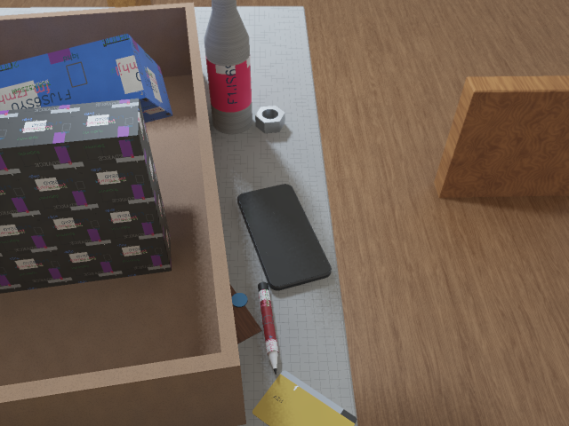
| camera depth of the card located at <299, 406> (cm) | 51 |
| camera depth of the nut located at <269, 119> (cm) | 78 |
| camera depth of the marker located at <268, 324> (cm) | 56 |
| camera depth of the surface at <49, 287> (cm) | 59 |
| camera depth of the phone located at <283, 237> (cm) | 64 |
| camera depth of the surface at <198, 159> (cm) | 74 |
